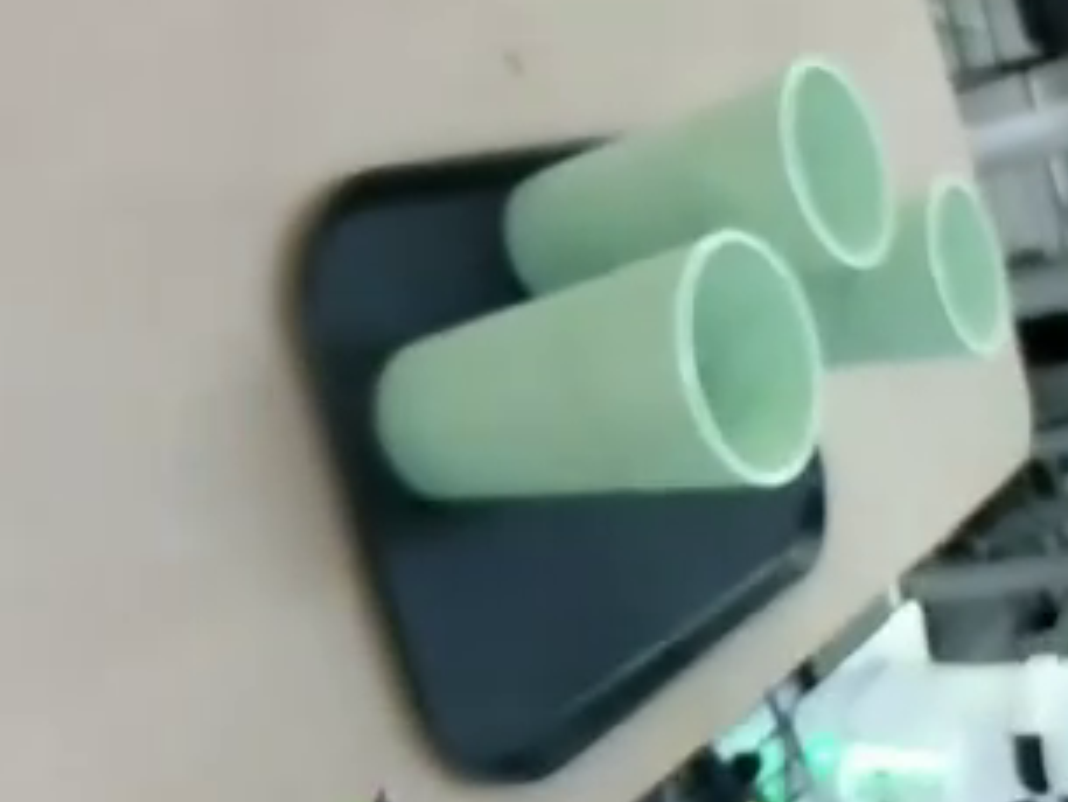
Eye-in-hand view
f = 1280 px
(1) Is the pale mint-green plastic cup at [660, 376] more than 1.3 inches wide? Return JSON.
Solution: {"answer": true}
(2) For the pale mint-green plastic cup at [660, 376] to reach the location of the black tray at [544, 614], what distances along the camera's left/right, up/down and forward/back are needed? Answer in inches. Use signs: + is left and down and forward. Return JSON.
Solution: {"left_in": 2.0, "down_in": 4.3, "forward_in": 6.0}
